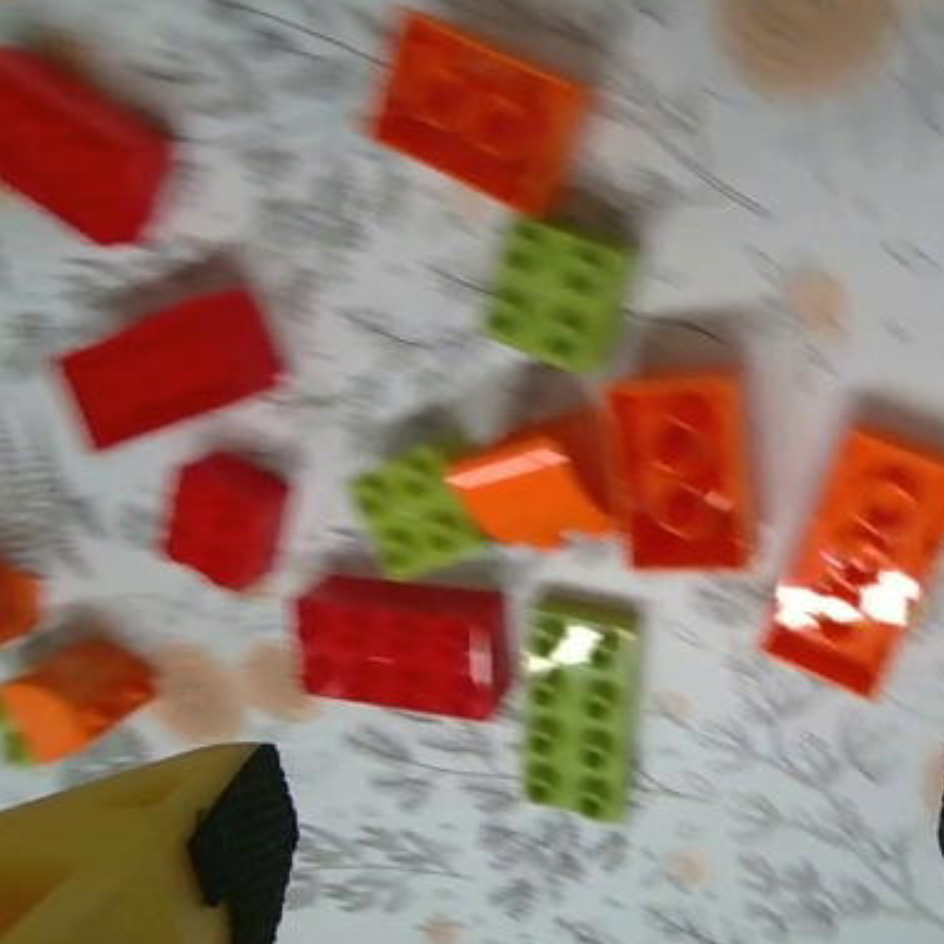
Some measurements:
<question>Would a rightward swipe starting at the small orange rectangular plastic brick at pixel (890, 505), as seen by the camera, head toward the orange lego at pixel (495, 123)?
1) yes
2) no</question>
<answer>2)</answer>
<question>After applying np.flipud to the image, which would appear higher, the small orange rectangular plastic brick at pixel (890, 505) or the orange lego at pixel (495, 123)?
1) the orange lego
2) the small orange rectangular plastic brick</question>
<answer>2)</answer>
<question>If the orange lego at pixel (495, 123) were exchanged with the small orange rectangular plastic brick at pixel (890, 505), would the orange lego at pixel (495, 123) have to travel leftward in the camera's view?
1) yes
2) no</question>
<answer>2)</answer>
<question>Compared with the small orange rectangular plastic brick at pixel (890, 505), does the small green brick at pixel (563, 280) have more room between it and the photo's bottom edge?
1) no
2) yes</question>
<answer>2)</answer>
<question>If a gradient fades the image to black at its bottom edge, which of the orange lego at pixel (495, 123) or the small green brick at pixel (563, 280) would be dimmed more?
1) the small green brick
2) the orange lego</question>
<answer>1)</answer>
